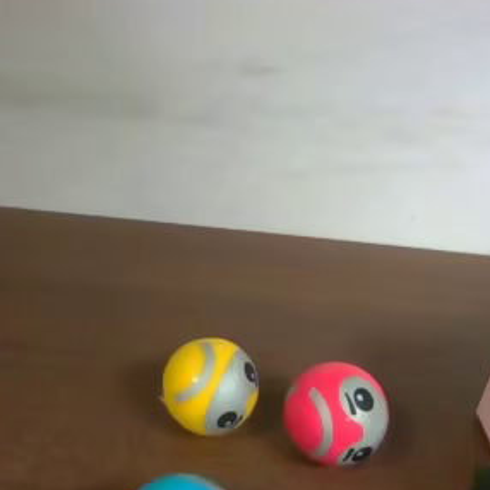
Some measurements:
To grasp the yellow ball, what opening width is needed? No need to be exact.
2 inches
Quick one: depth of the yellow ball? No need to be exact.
13 inches
